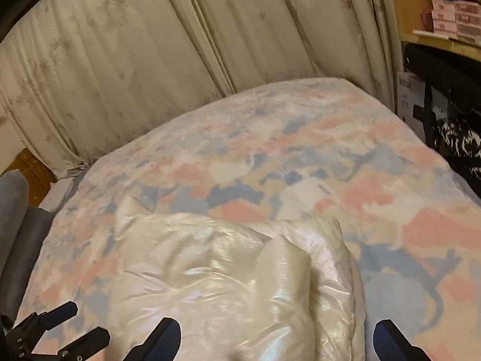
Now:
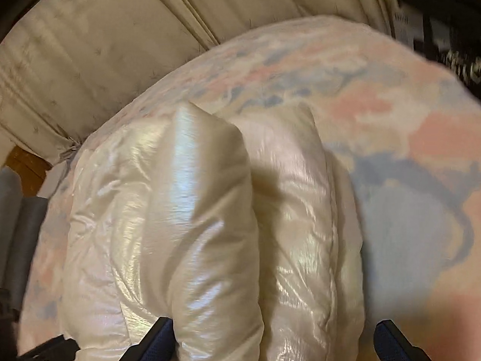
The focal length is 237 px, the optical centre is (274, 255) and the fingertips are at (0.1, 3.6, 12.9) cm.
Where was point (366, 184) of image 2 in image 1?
[368, 269]
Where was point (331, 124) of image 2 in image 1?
[343, 212]
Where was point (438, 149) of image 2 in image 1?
[424, 240]
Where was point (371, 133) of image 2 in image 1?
[375, 224]
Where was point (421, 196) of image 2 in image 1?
[408, 280]
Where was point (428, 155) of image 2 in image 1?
[417, 245]
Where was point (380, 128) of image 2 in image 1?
[382, 220]
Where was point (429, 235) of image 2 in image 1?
[411, 309]
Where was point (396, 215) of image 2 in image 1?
[389, 295]
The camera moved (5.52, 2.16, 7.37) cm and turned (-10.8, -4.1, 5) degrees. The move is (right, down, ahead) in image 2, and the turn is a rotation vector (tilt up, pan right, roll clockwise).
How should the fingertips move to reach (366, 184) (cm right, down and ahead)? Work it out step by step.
In image 1: (368, 269)
Lens distortion: too large to triangulate
Depth by eye ≈ 21.5 cm
Right of the camera ≈ 9.1 cm
Down from the camera ≈ -7.0 cm
Offset = (right, down, depth) - fingertips = (9.1, -7.0, 21.5) - (0.1, 3.6, 12.9) = (9.0, -10.6, 8.6) cm
Between the fingers? no
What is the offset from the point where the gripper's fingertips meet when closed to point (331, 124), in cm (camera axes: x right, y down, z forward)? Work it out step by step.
In image 1: (343, 212)
Lens distortion: too large to triangulate
Depth by eye ≈ 26.5 cm
Right of the camera ≈ 7.3 cm
Down from the camera ≈ -16.7 cm
Offset = (right, down, depth) - fingertips = (7.3, -16.7, 26.5) - (0.1, 3.6, 12.9) = (7.2, -20.3, 13.6) cm
Between the fingers? no
